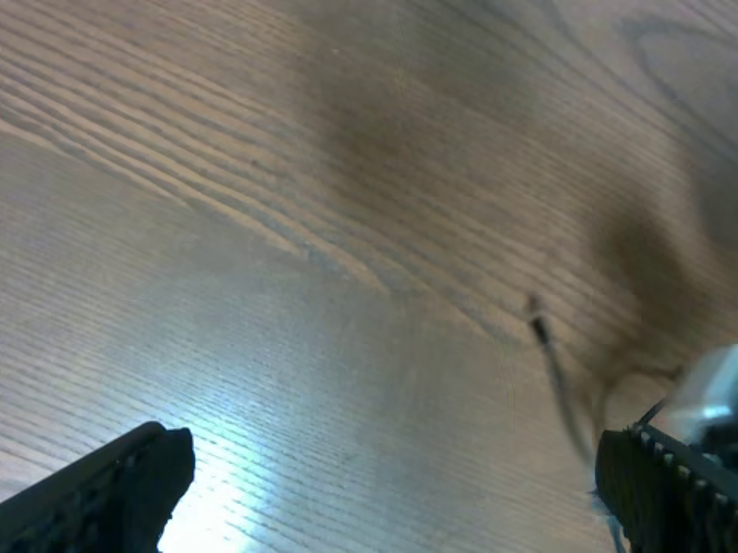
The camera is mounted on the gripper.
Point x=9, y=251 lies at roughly 30.8 centimetres from the camera.
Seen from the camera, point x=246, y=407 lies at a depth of 31.9 centimetres.
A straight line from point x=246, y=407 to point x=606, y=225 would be 27.7 centimetres long.
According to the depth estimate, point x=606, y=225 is 35.1 centimetres from the camera.
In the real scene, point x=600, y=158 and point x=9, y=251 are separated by 39.0 centimetres, point to point.
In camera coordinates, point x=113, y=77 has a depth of 31.8 centimetres.
